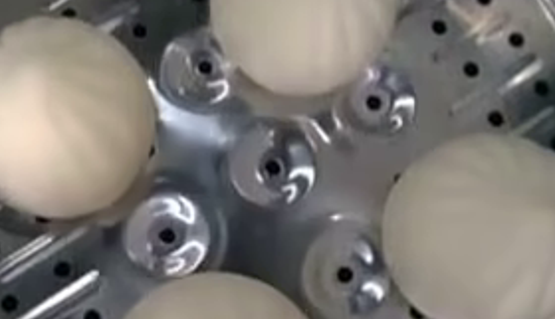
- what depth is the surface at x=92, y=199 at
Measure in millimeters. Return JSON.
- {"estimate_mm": 242}
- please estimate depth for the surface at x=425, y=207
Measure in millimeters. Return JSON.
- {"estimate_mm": 247}
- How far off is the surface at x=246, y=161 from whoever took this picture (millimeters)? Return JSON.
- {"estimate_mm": 272}
